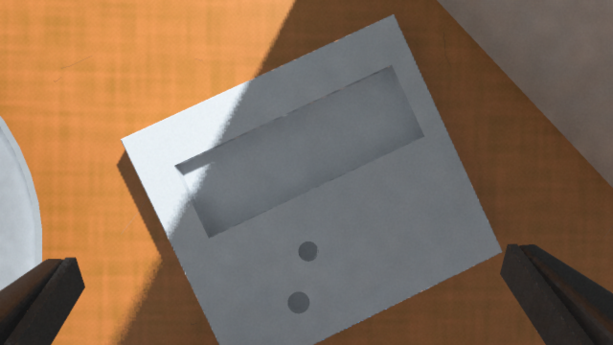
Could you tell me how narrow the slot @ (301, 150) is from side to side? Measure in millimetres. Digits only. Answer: 33
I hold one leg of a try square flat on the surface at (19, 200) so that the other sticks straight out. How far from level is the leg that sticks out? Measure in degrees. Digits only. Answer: 60
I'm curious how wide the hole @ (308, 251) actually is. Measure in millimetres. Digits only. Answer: 8
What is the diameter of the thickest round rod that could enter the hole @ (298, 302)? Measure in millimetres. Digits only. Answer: 9
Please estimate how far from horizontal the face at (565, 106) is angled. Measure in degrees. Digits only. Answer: 90
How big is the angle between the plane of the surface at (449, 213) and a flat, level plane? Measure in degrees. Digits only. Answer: 0
